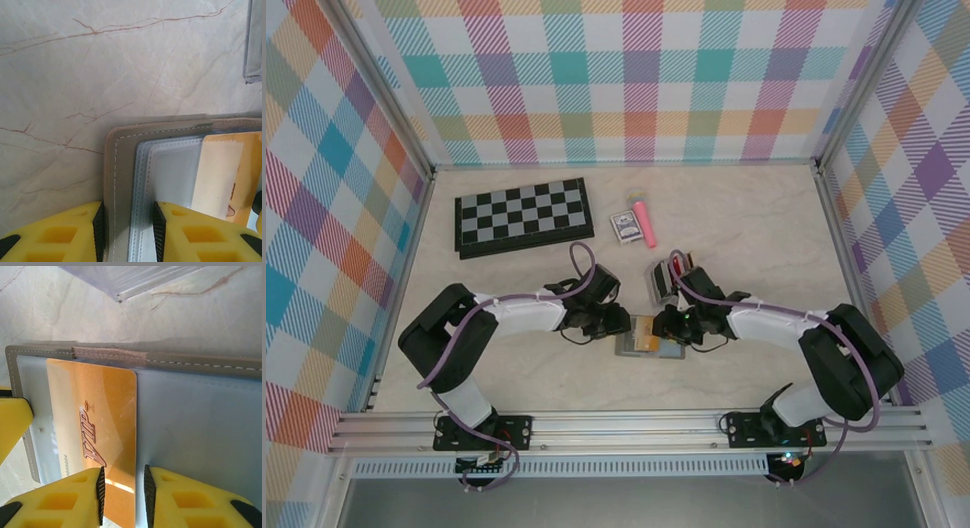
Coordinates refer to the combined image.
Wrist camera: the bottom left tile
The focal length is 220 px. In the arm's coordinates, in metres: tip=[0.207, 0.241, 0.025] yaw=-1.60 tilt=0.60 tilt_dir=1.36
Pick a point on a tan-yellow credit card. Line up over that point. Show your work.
Tan-yellow credit card: pixel (93, 403)
Spot straight below the gripper: (132, 470)
Offset right in the picture ≈ -0.021 m
Offset up in the picture ≈ 0.028 m
Picture right, in the arm's axes = (cos(yaw), sin(yaw)) = (cos(-1.60), sin(-1.60)) = (-0.029, -1.000)
Picture up, in the arm's axes = (-sin(yaw), cos(yaw)) = (1.000, -0.029)
Move = offset right * picture right + offset up * picture up = -0.021 * (-0.029, -1.000) + 0.028 * (1.000, -0.029) = (0.029, 0.020) m
Target = tip + move = (0.207, 0.241) + (0.029, 0.020) = (0.236, 0.261) m
Length of the move = sqrt(0.029^2 + 0.020^2) = 0.035 m
Lined up before moving (within 0.02 m)? 0.035 >= 0.02, so no
